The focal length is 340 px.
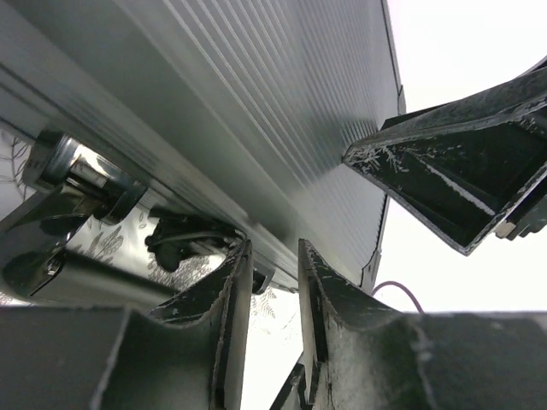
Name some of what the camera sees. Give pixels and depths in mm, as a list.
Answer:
- case (257, 102): 111 mm
- round silver clasp (75, 171): 112 mm

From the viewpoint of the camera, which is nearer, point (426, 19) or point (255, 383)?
point (255, 383)

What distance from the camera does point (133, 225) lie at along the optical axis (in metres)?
0.188

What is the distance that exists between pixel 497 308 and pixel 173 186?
0.648 m

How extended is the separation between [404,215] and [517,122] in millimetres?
553

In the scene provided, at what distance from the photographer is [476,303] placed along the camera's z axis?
1.963ft

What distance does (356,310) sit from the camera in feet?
0.240

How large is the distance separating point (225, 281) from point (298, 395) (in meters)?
0.374

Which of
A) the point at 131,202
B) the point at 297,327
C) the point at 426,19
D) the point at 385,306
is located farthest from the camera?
the point at 426,19

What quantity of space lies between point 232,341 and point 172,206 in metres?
0.079

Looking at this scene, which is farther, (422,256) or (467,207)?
(422,256)

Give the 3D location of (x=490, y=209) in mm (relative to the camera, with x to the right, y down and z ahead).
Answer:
(96, 2, 151)

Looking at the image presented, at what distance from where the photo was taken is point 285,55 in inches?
4.85

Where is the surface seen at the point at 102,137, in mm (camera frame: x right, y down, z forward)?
(-50, -20, 95)

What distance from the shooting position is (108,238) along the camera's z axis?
0.574ft

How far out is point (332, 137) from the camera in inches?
6.87

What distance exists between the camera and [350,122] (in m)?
0.197

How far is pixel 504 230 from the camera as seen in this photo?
0.556ft
